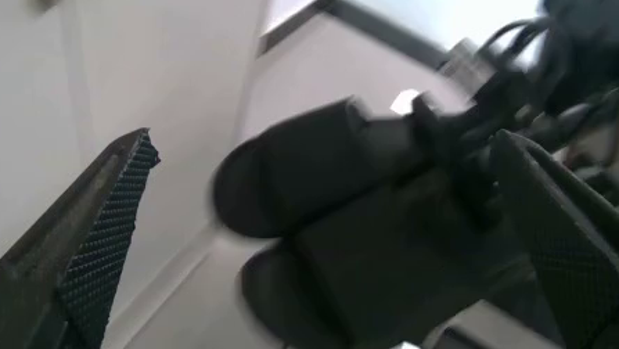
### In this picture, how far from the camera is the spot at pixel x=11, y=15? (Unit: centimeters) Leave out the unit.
24.8

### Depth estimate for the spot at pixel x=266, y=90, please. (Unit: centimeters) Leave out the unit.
138.1

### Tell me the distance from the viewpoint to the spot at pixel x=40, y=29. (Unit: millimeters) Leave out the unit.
270

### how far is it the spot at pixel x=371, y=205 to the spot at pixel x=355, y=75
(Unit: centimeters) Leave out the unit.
128.3

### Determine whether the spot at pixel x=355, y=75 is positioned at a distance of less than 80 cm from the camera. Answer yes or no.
No

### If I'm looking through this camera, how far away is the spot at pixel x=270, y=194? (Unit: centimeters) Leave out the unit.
33.8

